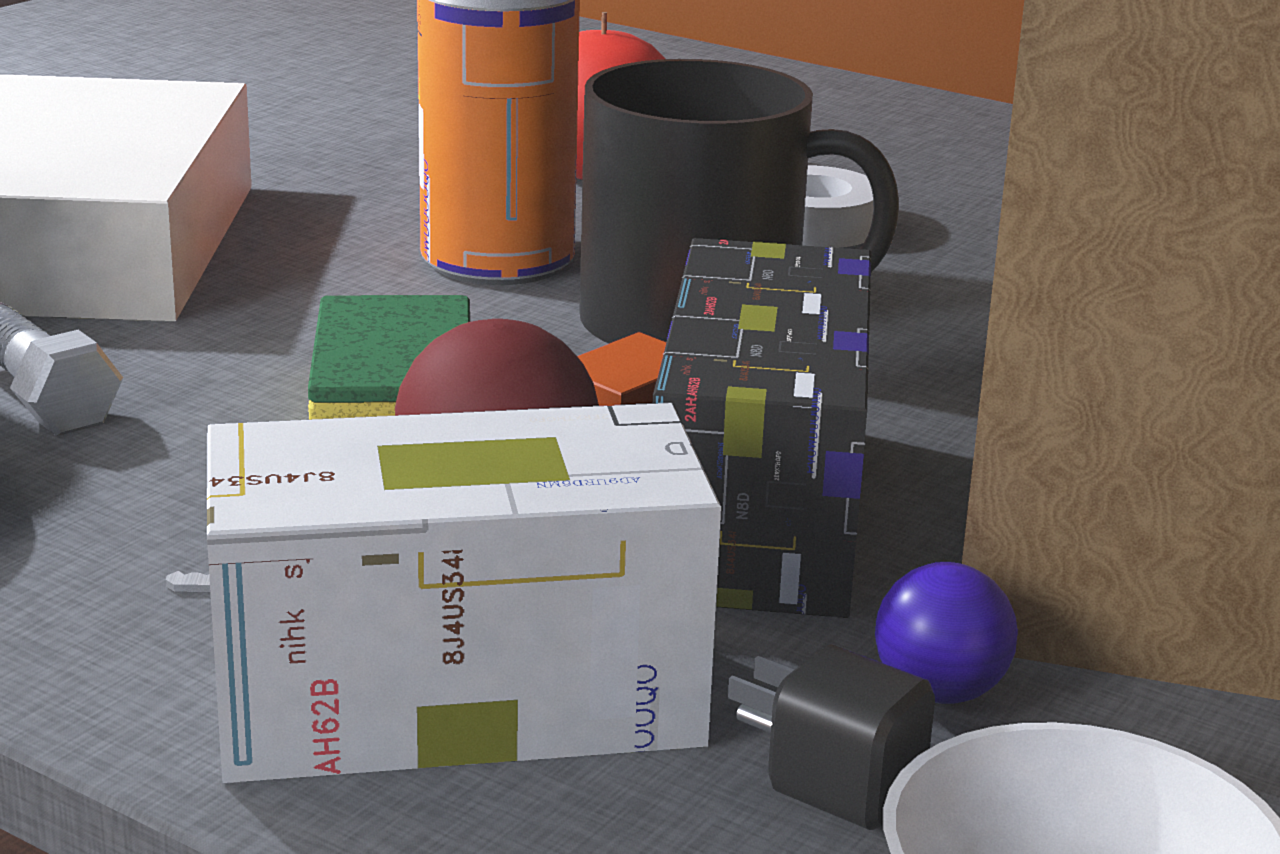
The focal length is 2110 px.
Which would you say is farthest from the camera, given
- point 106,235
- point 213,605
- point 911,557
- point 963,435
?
point 106,235

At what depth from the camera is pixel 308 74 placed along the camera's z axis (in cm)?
115.8

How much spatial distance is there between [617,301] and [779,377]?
0.20m

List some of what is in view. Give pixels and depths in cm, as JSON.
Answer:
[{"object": "bolt", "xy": [57, 374], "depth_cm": 72.7}, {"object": "mug", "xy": [697, 179], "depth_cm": 78.5}]

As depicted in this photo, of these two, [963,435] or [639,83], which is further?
[639,83]

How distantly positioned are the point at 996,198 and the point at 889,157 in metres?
0.07

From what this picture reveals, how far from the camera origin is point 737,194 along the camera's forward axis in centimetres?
79.0

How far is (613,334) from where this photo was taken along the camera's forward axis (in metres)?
0.82

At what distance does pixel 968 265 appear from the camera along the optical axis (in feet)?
3.02

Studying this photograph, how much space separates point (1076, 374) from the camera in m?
0.58

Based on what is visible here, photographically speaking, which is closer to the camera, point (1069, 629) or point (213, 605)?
point (213, 605)

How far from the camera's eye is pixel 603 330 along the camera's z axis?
829 millimetres

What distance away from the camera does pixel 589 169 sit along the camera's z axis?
813 millimetres

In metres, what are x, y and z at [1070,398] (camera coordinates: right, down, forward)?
(0.120, -0.008, 0.586)

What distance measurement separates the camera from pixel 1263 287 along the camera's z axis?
0.56m

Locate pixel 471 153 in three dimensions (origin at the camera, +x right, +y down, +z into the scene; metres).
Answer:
(-0.068, -0.111, 0.854)

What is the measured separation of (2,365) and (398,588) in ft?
0.95

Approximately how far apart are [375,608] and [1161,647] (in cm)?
23.1
